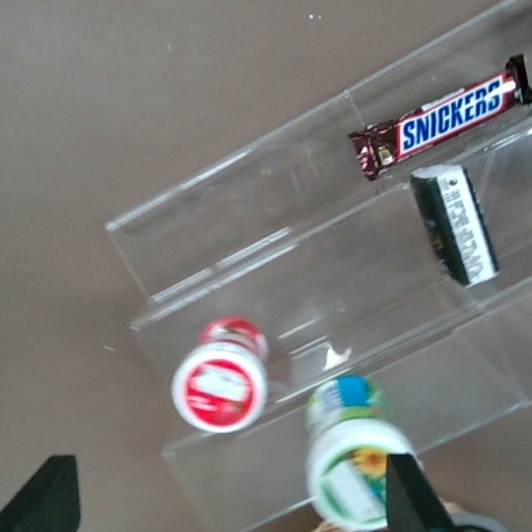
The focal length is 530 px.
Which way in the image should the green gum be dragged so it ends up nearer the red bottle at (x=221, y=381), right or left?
left
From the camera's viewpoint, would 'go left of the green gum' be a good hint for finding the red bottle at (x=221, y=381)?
yes
